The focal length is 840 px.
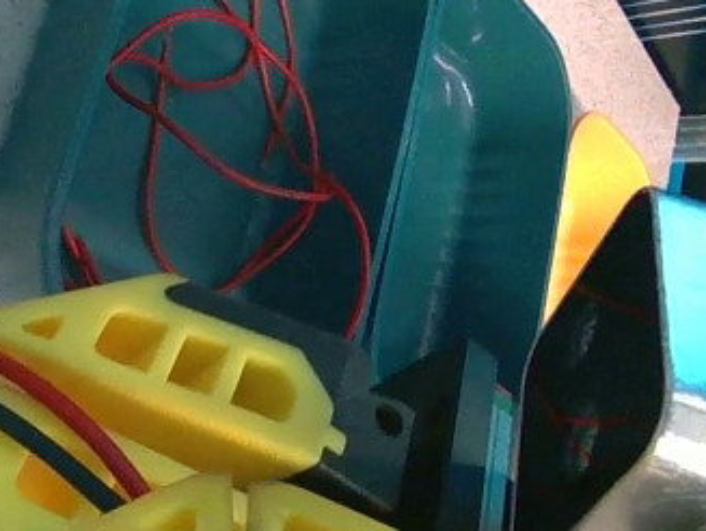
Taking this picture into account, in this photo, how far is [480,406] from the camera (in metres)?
0.157

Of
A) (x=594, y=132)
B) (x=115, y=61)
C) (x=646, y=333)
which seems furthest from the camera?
(x=594, y=132)

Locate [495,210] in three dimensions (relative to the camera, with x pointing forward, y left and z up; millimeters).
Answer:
(527, -84, 34)

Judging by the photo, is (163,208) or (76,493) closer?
(76,493)

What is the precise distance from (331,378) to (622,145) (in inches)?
19.55

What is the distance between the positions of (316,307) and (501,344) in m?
0.172

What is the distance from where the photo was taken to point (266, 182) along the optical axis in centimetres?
39.4

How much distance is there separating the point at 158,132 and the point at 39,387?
233mm

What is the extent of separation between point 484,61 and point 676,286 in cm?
42.9

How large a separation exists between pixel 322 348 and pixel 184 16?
20.5 cm

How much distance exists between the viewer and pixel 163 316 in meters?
0.141

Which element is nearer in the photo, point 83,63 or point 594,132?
point 83,63

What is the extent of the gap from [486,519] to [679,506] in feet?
0.163

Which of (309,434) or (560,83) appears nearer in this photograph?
(309,434)

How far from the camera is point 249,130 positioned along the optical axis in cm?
38.6

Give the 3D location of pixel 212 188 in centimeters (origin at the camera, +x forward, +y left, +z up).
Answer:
(36.9, 6.3, 3.4)

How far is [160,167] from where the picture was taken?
1.126ft

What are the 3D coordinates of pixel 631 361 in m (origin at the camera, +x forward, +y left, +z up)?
(0.109, -0.034, -0.012)

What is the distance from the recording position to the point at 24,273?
245 mm

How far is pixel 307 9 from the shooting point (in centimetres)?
41.0

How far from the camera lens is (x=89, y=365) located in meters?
0.128

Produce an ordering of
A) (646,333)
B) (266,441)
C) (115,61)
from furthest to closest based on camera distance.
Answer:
(115,61), (266,441), (646,333)

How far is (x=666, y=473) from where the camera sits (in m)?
0.098
